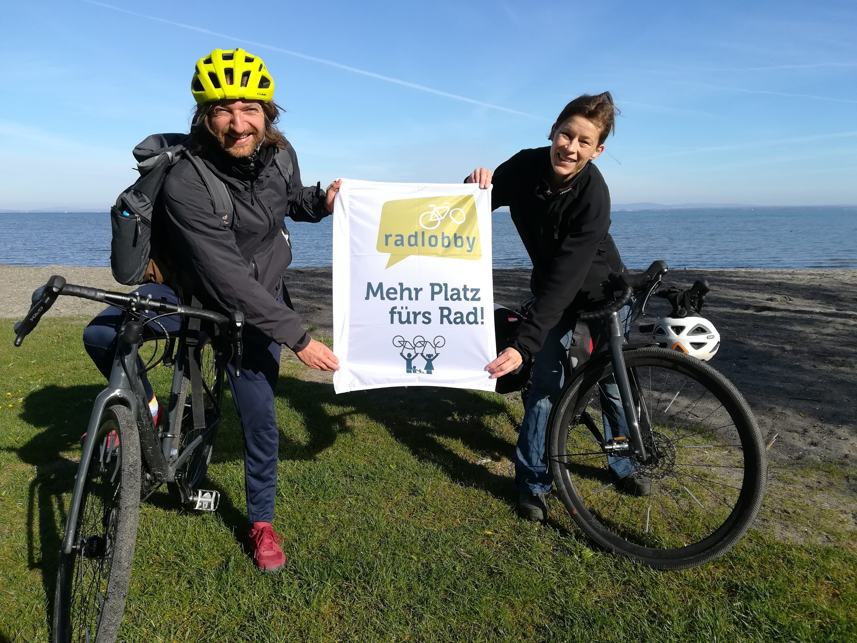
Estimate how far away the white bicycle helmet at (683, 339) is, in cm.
350.6
